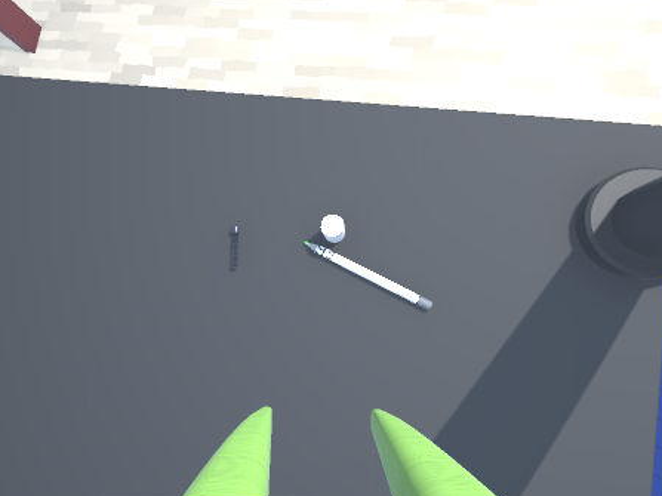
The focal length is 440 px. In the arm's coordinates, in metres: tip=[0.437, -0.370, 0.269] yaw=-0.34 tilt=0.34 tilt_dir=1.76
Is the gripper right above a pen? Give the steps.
Pen: pixel (370, 276)
Spot straight below the gripper: (345, 358)
Error right in the image ~ 0.023 m
Error up in the image ~ 0.073 m
Image right, in the arm's axes = (cos(yaw), sin(yaw)) = (cos(-0.34), sin(-0.34)) = (0.943, -0.333)
Image up, in the arm's axes = (-sin(yaw), cos(yaw)) = (0.333, 0.943)
Move = error right * image right + error up * image up = 0.023 * (0.943, -0.333) + 0.073 * (0.333, 0.943) = (0.046, 0.061) m
Goal = tip + move = (0.437, -0.370) + (0.046, 0.061) = (0.483, -0.309) m
Distance to move = sqrt(0.046**2 + 0.061**2) = 0.076 m
Lined up (within 0.02 m)? 0.076 >= 0.02, so no
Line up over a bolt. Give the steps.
Bolt: pixel (234, 245)
Spot straight below the gripper: (345, 358)
Error right in the image ~ -0.105 m
Error up in the image ~ 0.104 m
Image right, in the arm's axes = (cos(yaw), sin(yaw)) = (cos(-0.34), sin(-0.34)) = (0.943, -0.333)
Image up, in the arm's axes = (-sin(yaw), cos(yaw)) = (0.333, 0.943)
Move = error right * image right + error up * image up = -0.105 * (0.943, -0.333) + 0.104 * (0.333, 0.943) = (-0.064, 0.133) m
Goal = tip + move = (0.437, -0.370) + (-0.064, 0.133) = (0.373, -0.237) m
Distance to move = sqrt((-0.064)**2 + 0.133**2) = 0.148 m
Lined up before moving (within 0.02 m)? 0.148 >= 0.02, so no
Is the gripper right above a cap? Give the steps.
Cap: pixel (333, 228)
Spot straight below the gripper: (345, 358)
Error right in the image ~ -0.008 m
Error up in the image ~ 0.113 m
Image right, in the arm's axes = (cos(yaw), sin(yaw)) = (cos(-0.34), sin(-0.34)) = (0.943, -0.333)
Image up, in the arm's axes = (-sin(yaw), cos(yaw)) = (0.333, 0.943)
Move = error right * image right + error up * image up = -0.008 * (0.943, -0.333) + 0.113 * (0.333, 0.943) = (0.030, 0.109) m
Goal = tip + move = (0.437, -0.370) + (0.030, 0.109) = (0.467, -0.261) m
Distance to move = sqrt(0.030**2 + 0.109**2) = 0.113 m
Lined up (within 0.02 m)? 0.113 >= 0.02, so no
